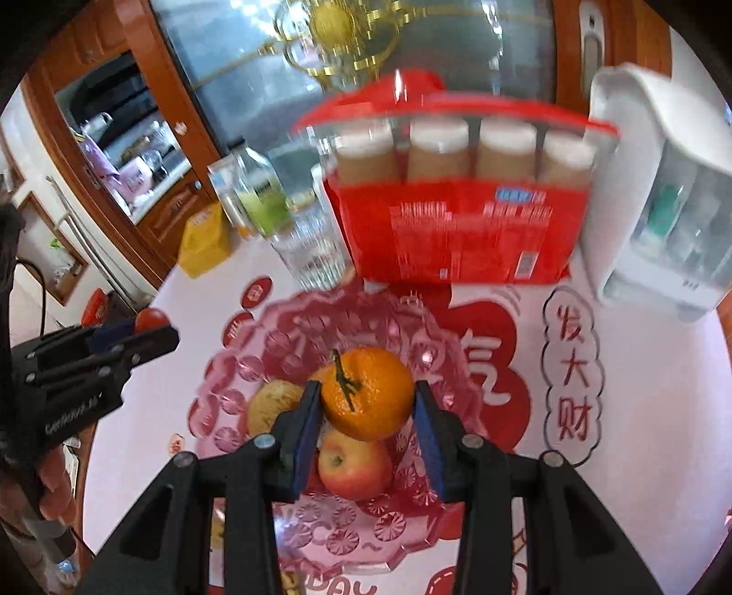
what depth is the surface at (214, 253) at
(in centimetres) The surface at (214, 253) sits 45.0 centimetres from the camera.
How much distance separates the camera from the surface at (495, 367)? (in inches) The surface at (495, 367) appears at a camera distance of 10.5 inches.
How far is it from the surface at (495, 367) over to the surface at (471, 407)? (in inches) As the crow flies, the surface at (495, 367) to the surface at (471, 407) is 3.7 inches.
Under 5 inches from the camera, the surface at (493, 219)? no
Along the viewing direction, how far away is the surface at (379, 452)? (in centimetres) The estimated depth of the surface at (379, 452) from the camera is 19.9 centimetres.
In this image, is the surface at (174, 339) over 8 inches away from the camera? no
